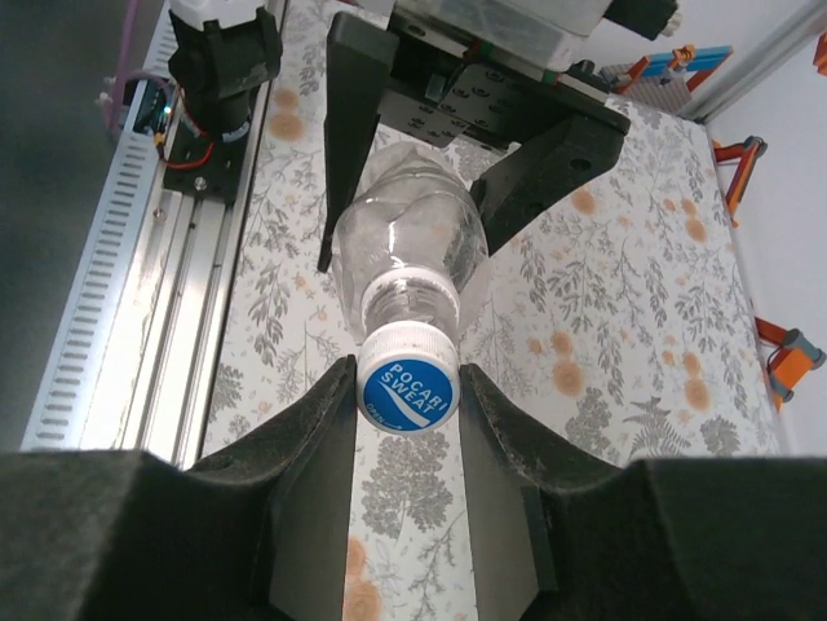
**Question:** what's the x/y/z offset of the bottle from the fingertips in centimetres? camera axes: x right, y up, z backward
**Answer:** (0.0, 3.2, -1.7)

